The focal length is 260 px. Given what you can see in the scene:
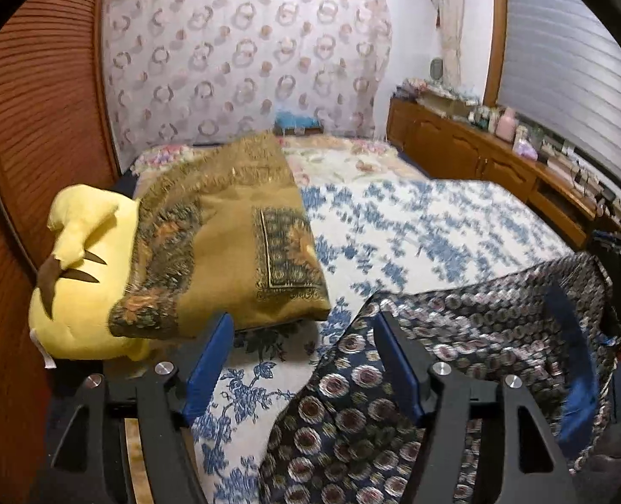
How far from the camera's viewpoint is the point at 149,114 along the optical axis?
153.7 centimetres

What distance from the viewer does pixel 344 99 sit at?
1930 millimetres

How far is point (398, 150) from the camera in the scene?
1502 millimetres

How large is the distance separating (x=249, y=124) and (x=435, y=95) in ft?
4.780

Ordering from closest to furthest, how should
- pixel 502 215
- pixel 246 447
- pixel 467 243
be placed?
pixel 246 447
pixel 467 243
pixel 502 215

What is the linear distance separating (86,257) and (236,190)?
0.328 meters

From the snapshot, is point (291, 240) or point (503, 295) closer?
point (291, 240)

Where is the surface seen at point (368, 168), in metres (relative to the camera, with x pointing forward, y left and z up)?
(1.198, -0.278, 0.397)

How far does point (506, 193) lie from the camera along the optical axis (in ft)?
1.678

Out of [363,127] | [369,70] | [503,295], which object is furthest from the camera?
[363,127]

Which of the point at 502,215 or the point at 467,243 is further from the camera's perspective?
the point at 502,215

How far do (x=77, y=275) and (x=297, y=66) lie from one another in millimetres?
2039

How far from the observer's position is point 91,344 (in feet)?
0.927

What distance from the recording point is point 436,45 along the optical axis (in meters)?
1.690

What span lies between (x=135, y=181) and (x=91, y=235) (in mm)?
646

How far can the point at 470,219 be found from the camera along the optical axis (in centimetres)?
38.5

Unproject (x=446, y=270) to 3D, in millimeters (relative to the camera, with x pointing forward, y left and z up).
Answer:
(286, -163, -22)

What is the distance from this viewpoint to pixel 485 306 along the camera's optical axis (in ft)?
0.738

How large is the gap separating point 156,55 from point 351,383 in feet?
7.207

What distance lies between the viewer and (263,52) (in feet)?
5.042

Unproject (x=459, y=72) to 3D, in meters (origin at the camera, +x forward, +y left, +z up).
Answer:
(1.590, -1.278, 1.521)

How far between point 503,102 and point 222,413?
7.743ft

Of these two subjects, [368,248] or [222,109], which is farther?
[222,109]
